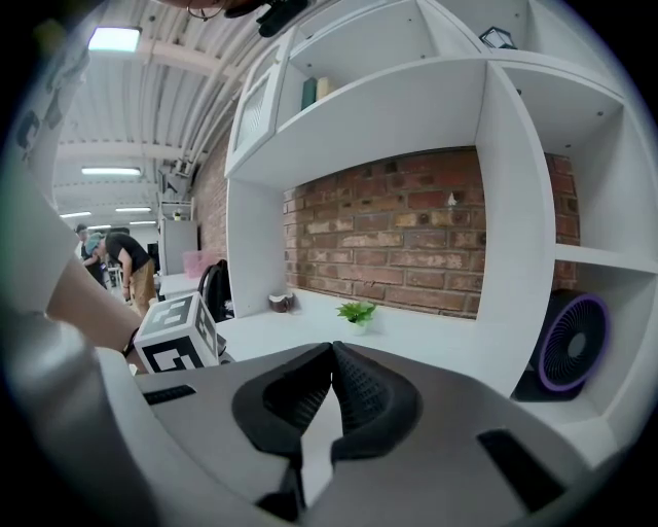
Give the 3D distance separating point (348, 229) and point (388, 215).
Just about 159 millimetres.
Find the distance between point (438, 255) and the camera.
I'd say 409 millimetres.
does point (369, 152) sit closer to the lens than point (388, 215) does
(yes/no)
yes
